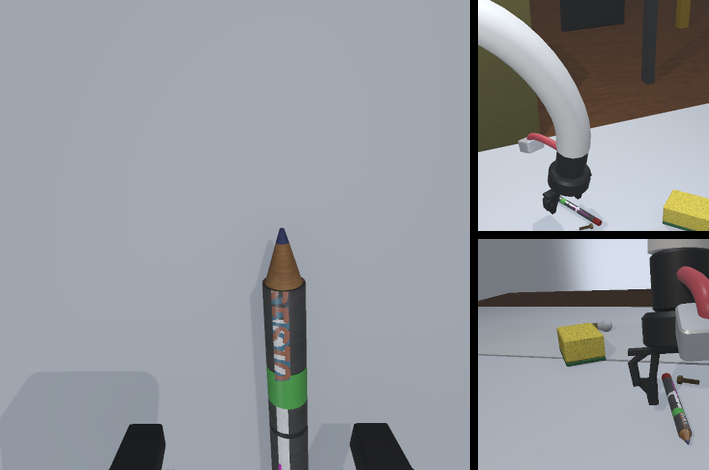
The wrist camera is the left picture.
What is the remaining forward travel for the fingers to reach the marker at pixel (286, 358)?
0.6 cm

